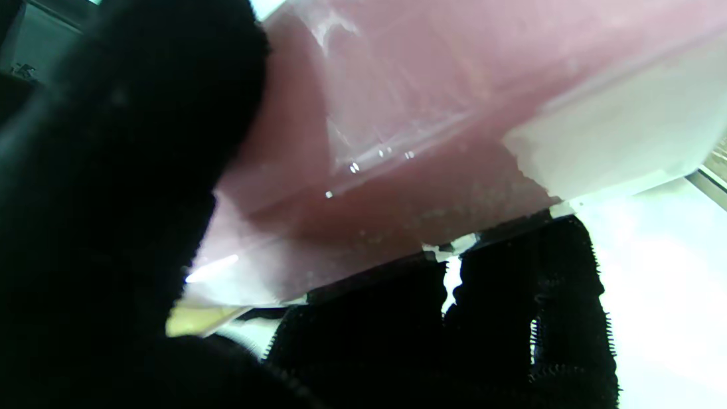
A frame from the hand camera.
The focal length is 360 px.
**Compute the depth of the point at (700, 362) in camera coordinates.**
0.414 m

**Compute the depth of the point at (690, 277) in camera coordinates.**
0.441 m

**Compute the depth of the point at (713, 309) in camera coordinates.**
0.420 m

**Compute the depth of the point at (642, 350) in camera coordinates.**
0.452 m

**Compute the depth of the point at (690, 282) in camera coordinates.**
0.440 m

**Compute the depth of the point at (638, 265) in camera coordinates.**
0.480 m

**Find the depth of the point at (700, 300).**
0.430 m

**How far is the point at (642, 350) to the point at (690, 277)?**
0.110 m

